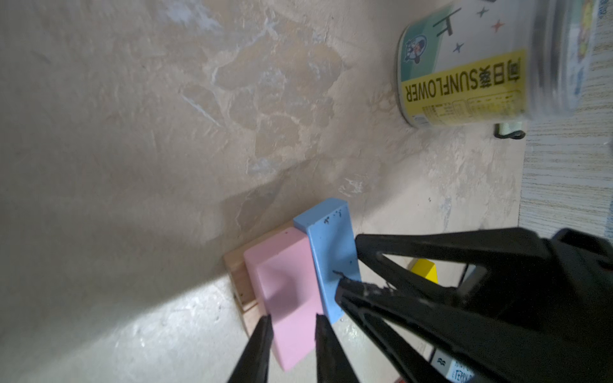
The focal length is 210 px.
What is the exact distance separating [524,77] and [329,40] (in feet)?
0.35

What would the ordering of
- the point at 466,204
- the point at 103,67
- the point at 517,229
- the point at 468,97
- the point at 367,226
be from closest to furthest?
the point at 103,67 < the point at 517,229 < the point at 468,97 < the point at 367,226 < the point at 466,204

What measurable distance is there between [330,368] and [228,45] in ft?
0.41

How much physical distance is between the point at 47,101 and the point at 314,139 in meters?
0.12

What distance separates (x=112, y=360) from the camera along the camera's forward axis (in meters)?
0.09

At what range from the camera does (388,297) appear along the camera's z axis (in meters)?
0.09

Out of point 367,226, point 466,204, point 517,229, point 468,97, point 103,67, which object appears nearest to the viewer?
point 103,67

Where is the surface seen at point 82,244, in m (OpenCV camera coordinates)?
(-0.082, 0.021, 0.083)

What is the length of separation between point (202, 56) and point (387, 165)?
0.490 feet

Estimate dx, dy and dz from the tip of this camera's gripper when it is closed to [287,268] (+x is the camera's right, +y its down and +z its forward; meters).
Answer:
(-0.003, -0.015, 0.005)

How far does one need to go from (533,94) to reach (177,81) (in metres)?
0.18

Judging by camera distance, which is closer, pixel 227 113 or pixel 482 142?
pixel 227 113

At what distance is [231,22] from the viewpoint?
10.1 cm

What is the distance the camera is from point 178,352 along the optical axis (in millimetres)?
107

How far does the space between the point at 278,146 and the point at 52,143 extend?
0.09 m

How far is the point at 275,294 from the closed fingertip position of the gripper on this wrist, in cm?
1.0

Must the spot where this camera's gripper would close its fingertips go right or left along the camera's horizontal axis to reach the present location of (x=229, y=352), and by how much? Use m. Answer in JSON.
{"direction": "left", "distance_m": 0.036}

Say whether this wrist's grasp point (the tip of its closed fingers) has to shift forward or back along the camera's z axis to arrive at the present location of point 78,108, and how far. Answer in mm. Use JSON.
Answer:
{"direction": "back", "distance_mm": 17}

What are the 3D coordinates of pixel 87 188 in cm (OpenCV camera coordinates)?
(-7.9, 0.1, 8.1)

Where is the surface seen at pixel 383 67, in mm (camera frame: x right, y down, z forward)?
(68, -84, 162)

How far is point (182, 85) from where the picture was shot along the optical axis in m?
0.09

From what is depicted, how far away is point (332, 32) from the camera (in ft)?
0.43

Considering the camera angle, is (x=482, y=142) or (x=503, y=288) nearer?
(x=503, y=288)

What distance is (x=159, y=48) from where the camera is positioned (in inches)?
3.46

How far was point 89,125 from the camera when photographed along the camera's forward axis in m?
0.08

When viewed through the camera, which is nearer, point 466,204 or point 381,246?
point 381,246

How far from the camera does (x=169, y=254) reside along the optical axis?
0.325 ft
